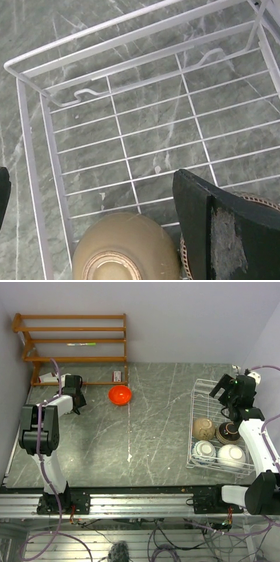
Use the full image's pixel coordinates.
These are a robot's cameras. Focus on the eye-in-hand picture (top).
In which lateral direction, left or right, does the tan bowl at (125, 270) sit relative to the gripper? Right, judging by the image.
